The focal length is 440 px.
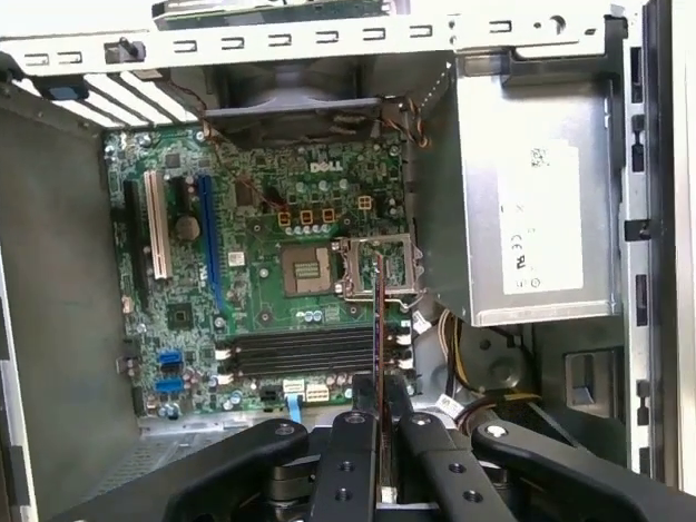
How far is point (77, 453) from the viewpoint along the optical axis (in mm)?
295

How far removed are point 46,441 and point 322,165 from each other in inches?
10.63

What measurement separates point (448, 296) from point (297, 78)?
0.508 ft

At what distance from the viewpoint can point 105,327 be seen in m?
0.343

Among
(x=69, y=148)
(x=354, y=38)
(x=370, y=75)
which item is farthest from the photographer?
(x=69, y=148)

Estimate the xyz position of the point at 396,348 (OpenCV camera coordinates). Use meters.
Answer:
(0.041, 0.073, 0.364)

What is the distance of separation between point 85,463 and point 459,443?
1.010ft

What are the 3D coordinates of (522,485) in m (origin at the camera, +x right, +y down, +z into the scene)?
(0.039, 0.050, 0.095)

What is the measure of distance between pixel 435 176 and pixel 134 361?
0.285 meters

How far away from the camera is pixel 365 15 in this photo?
12.08 inches

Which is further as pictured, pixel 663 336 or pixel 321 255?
pixel 321 255

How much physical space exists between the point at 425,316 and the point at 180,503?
317mm

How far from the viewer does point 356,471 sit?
8.7 cm

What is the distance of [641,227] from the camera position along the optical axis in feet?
0.735

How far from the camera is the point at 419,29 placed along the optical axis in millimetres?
206

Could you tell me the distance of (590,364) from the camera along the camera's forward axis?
0.236 meters

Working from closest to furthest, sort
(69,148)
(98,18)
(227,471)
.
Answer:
(227,471) < (69,148) < (98,18)

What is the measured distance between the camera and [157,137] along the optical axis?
0.359m

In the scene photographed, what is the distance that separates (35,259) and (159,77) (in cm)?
14.5

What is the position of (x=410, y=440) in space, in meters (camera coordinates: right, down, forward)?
(0.015, 0.043, 0.104)

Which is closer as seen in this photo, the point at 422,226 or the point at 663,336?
the point at 663,336

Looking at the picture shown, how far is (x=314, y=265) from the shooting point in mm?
368

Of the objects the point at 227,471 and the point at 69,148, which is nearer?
the point at 227,471
